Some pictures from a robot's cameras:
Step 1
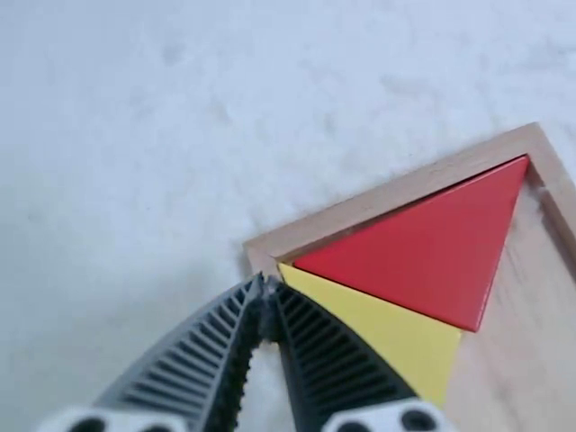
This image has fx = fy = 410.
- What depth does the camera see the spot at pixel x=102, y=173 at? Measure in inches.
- 6.0 in
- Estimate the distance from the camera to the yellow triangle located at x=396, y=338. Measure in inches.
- 5.3 in
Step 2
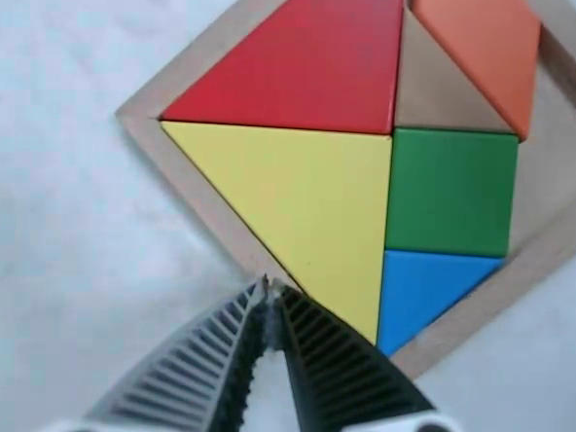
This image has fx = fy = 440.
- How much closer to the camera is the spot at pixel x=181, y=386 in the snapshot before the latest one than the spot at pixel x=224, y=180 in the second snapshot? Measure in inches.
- 1.3 in
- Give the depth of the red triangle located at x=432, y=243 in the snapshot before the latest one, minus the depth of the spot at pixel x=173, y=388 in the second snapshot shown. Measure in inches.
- 2.0 in
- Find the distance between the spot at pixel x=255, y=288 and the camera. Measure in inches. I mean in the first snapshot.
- 4.9 in
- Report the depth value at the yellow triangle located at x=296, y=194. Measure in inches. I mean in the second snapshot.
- 4.8 in
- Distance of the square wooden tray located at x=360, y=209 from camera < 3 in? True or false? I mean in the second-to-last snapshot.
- false
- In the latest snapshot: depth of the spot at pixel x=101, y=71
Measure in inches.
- 5.1 in
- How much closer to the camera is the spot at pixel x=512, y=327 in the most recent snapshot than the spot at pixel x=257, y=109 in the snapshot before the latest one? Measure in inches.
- 0.9 in
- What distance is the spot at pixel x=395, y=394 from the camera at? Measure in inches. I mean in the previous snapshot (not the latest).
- 3.4 in
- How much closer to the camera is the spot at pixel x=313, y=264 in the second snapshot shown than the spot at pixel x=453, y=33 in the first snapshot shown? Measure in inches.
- 1.2 in
